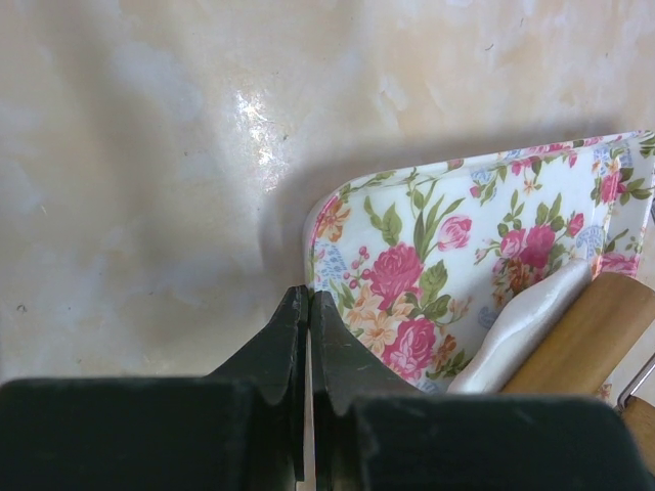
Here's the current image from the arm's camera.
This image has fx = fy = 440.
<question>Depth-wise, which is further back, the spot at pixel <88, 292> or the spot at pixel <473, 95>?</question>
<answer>The spot at pixel <473, 95></answer>
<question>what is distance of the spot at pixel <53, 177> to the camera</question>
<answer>11 centimeters</answer>
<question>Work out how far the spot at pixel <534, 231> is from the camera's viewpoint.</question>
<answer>22 centimeters</answer>
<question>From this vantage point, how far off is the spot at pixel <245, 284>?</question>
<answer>15 centimeters</answer>
